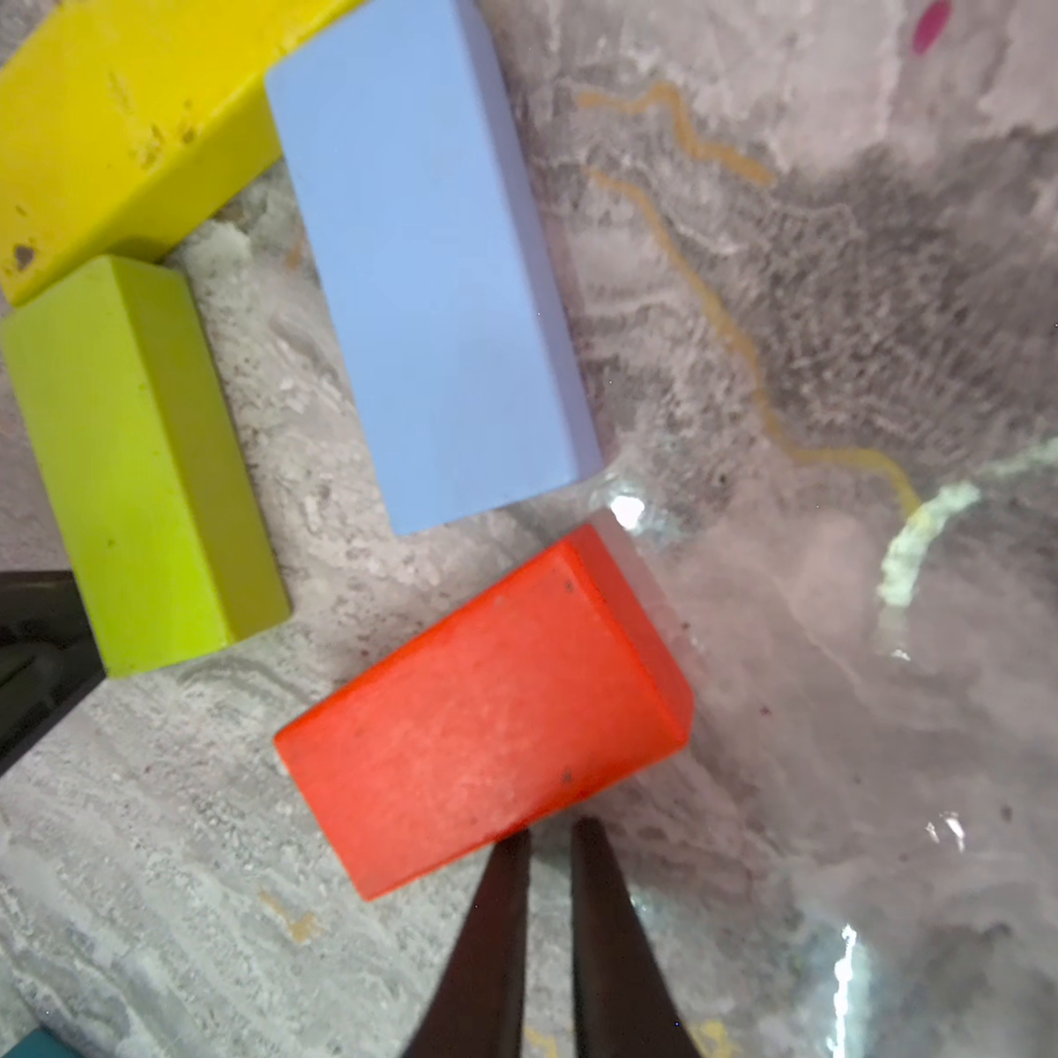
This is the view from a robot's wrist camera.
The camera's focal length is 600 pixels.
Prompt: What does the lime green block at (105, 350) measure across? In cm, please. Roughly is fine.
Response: I'd say 3 centimetres.

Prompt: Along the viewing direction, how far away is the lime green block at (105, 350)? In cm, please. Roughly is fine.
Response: I'd estimate 9 centimetres.

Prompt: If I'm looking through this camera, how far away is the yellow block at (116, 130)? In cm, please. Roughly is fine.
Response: Depth: 9 centimetres.

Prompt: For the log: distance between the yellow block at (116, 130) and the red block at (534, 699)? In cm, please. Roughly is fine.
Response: Around 10 centimetres.

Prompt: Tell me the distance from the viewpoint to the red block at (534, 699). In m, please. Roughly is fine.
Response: It's 0.08 metres away.

